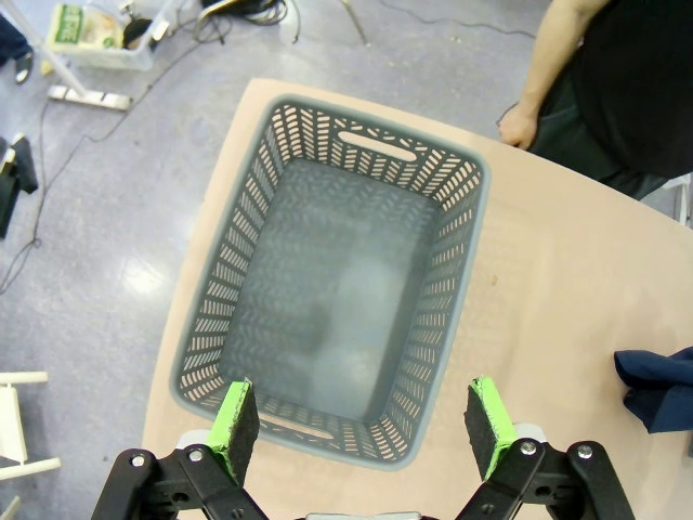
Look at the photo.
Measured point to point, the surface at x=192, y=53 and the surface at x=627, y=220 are 166 centimeters apart.
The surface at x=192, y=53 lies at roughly 142 centimeters from the camera.
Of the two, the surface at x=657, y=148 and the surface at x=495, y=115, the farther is the surface at x=495, y=115.
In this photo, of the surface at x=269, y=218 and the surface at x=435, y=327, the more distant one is the surface at x=269, y=218.
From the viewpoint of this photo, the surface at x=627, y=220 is 49 centimeters away.
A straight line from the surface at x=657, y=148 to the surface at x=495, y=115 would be 106 centimeters long.
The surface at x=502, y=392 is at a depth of 45 centimeters.
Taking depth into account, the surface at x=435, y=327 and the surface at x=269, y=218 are 23 centimeters apart.
